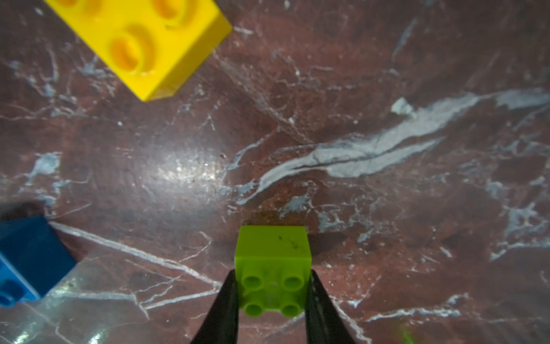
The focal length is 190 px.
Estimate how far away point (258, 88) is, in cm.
7.2
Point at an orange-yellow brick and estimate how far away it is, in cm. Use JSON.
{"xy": [153, 38], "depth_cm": 5.1}
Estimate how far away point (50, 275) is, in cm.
9.5
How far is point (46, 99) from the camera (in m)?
0.074
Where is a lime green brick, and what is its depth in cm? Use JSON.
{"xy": [272, 253], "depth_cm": 8.0}
